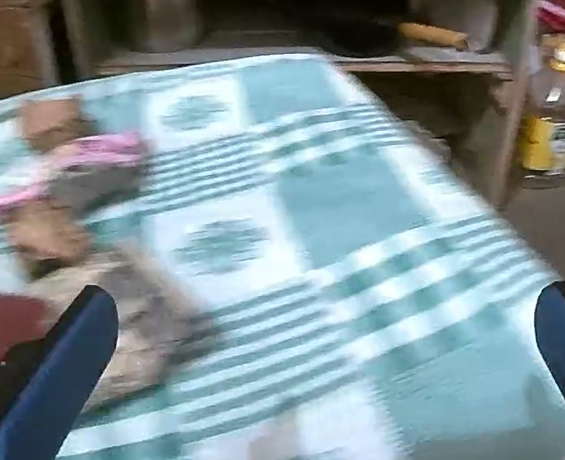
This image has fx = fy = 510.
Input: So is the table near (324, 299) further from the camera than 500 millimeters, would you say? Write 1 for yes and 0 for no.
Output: 0
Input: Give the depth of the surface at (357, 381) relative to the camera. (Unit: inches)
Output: 8.6 inches
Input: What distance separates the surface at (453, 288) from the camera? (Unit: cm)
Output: 25.2 centimeters
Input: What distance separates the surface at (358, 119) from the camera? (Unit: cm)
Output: 37.5 centimeters
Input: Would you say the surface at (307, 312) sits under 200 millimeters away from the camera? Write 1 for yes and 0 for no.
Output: 0
